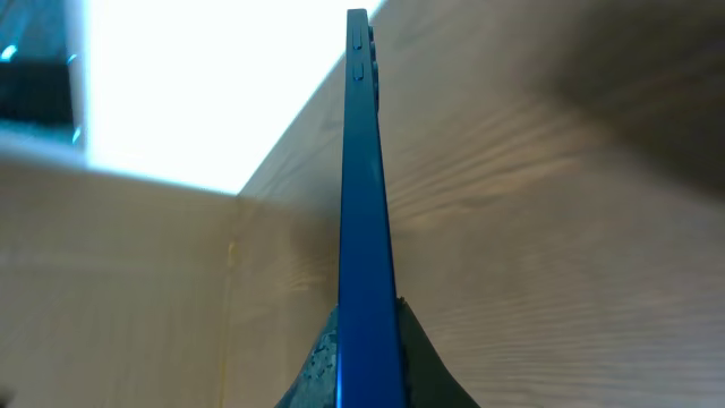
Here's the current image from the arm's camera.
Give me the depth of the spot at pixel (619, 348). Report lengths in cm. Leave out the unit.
20.4

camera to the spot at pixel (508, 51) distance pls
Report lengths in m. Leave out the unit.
0.312

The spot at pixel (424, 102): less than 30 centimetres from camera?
Nope.

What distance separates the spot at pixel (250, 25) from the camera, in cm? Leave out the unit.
53.1

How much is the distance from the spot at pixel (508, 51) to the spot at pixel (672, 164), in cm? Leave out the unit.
16.2

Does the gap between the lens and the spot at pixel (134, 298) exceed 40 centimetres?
Yep.

